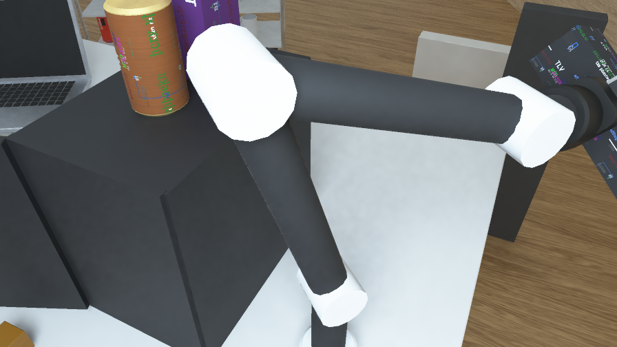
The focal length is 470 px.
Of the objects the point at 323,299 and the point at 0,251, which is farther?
the point at 0,251

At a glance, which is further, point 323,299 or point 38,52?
point 38,52

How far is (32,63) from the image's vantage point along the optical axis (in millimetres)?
1158

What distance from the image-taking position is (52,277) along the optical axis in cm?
63.0

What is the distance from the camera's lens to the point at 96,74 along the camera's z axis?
1234 mm

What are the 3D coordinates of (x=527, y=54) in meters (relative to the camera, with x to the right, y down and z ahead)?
(0.694, -0.378, 1.474)

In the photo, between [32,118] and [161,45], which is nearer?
[161,45]

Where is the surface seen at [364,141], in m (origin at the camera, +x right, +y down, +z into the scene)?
(0.121, -0.069, 1.004)

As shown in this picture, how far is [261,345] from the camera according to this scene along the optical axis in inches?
25.16

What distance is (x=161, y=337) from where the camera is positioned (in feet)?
2.066

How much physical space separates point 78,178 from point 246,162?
8.62 inches

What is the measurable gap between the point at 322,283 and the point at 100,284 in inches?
12.77

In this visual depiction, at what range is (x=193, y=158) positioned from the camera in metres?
0.466

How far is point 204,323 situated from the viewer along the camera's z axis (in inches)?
22.40

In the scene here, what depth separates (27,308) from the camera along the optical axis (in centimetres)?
68.4

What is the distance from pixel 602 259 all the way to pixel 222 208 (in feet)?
6.169

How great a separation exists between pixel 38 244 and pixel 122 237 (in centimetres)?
16.4
